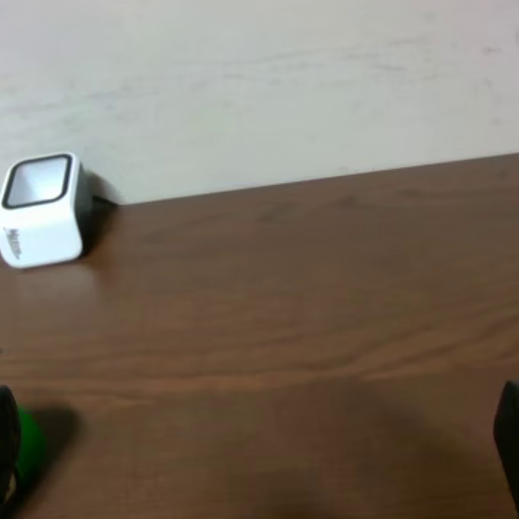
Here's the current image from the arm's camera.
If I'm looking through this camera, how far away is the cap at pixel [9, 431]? 90mm
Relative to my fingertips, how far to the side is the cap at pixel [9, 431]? left 46mm
